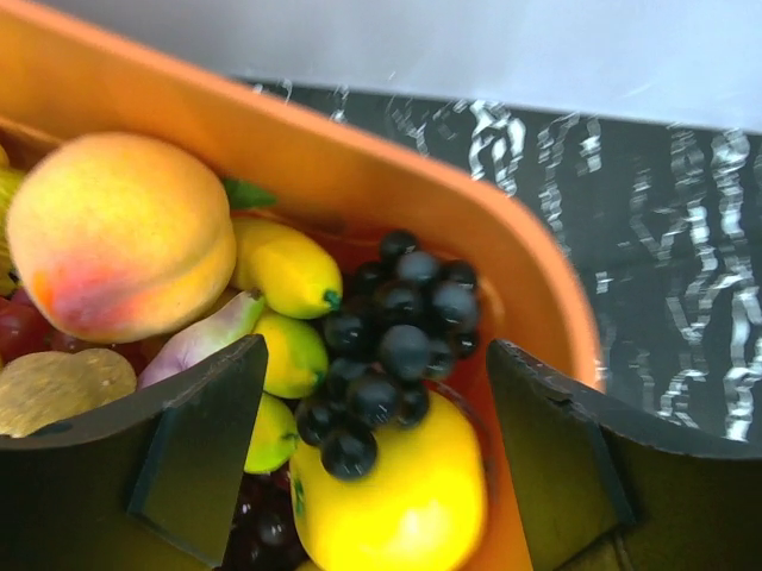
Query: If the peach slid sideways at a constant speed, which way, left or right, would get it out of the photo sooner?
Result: Left.
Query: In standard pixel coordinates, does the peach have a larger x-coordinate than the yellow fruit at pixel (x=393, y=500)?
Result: No.
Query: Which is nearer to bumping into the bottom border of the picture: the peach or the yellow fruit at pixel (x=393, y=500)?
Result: The yellow fruit.
